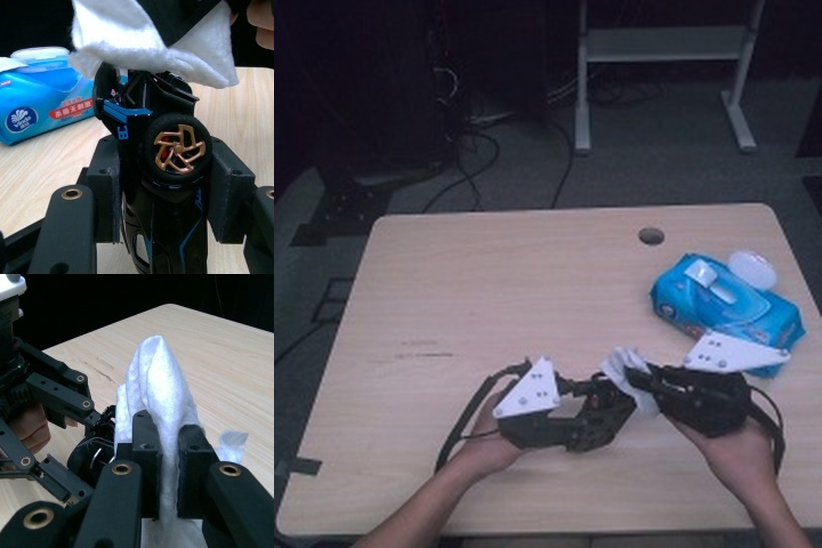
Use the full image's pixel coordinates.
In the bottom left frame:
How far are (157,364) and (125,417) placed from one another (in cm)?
2.7

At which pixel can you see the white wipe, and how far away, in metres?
(158, 381), 0.095 metres

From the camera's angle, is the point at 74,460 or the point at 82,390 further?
the point at 82,390

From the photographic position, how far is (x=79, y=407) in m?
0.163

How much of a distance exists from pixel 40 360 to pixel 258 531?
0.548 ft

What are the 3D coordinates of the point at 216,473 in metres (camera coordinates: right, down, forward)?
(0.021, 0.017, 0.067)

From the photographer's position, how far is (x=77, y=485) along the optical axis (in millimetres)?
134

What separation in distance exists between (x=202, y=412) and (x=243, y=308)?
136.4cm

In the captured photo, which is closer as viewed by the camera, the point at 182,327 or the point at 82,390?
the point at 82,390

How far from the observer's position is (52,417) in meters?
0.202

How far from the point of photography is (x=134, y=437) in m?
0.081

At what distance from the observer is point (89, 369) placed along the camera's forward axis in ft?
1.485

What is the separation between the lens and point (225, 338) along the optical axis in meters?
0.502

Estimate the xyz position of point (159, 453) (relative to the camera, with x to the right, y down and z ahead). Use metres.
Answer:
(0.007, 0.013, 0.076)

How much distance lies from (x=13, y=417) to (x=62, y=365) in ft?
0.179

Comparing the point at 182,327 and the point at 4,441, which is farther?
the point at 182,327

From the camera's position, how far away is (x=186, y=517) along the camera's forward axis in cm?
7.9

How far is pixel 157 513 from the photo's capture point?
0.079 m
